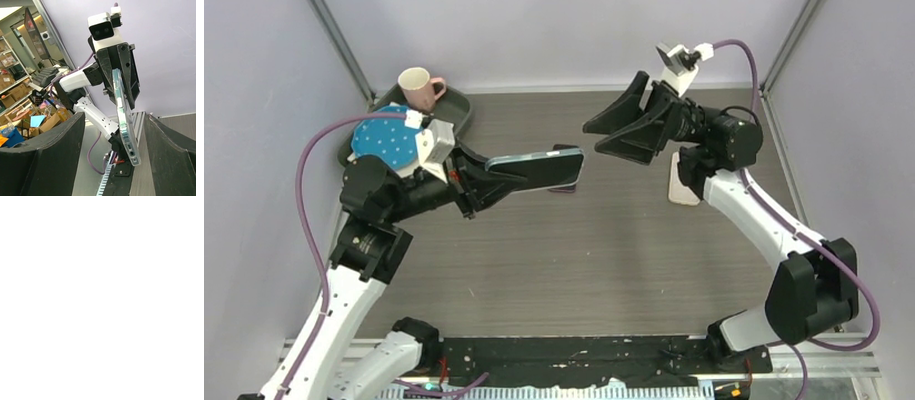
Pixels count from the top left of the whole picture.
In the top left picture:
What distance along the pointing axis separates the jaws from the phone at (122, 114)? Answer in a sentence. Ignoring sideways offset, the phone at (122, 114) is ahead of the fingertips along the tool axis by 0.9 inches.
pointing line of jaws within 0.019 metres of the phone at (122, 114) nope
